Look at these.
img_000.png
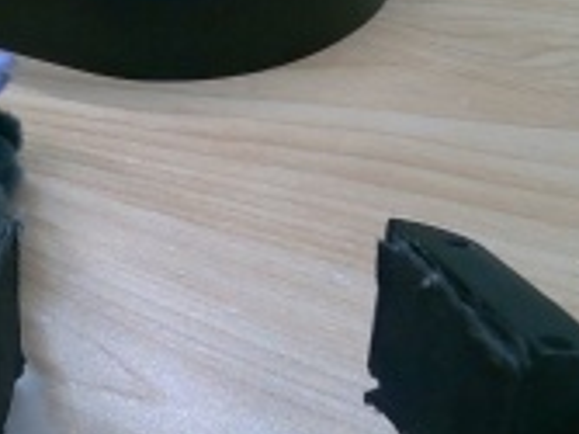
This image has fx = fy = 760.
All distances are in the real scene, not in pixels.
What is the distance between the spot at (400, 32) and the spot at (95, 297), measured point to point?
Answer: Around 14 cm
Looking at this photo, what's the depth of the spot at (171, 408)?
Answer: Around 16 cm
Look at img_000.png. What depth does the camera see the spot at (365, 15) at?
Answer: Around 26 cm
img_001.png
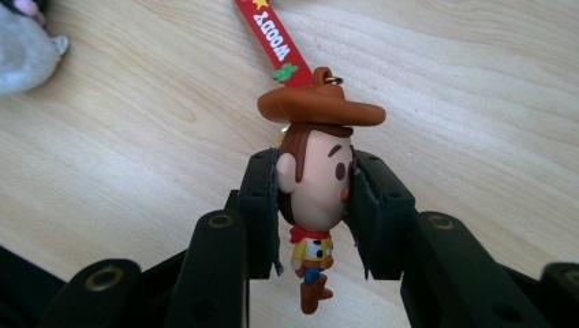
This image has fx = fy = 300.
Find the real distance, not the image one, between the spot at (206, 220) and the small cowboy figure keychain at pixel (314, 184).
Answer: Around 3 cm
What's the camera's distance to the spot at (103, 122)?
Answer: Around 19 cm
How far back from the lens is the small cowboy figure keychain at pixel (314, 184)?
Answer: Around 9 cm
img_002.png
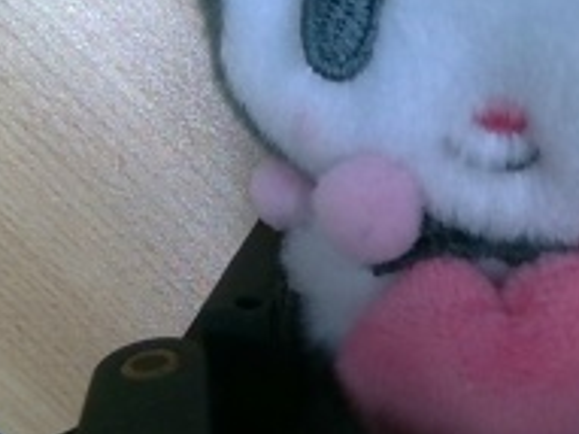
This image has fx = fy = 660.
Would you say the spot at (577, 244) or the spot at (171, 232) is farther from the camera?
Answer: The spot at (171, 232)
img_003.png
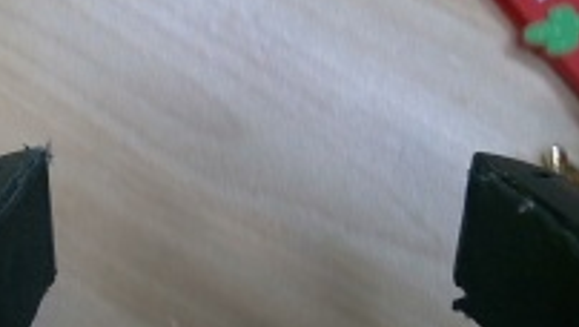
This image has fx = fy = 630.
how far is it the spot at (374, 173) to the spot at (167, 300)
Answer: Around 5 cm
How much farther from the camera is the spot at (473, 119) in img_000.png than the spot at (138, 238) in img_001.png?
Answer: 3 cm
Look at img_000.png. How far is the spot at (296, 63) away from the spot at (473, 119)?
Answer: Around 6 cm
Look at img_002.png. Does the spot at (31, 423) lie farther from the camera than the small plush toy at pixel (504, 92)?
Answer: Yes
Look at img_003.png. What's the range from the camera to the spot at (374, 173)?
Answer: Around 13 cm
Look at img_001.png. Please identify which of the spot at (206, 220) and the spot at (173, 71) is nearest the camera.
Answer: The spot at (206, 220)
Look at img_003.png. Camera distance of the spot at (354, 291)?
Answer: Around 13 cm
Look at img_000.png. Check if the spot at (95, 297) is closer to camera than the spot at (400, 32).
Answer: Yes
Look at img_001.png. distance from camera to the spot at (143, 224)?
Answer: Around 19 cm
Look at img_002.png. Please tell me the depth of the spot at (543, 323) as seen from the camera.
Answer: Around 6 cm
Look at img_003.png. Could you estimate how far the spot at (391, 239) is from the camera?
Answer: Around 13 cm
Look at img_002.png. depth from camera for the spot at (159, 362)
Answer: Around 7 cm
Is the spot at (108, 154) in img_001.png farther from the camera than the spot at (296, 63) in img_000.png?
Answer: No
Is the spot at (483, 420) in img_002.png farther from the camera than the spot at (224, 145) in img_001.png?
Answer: No
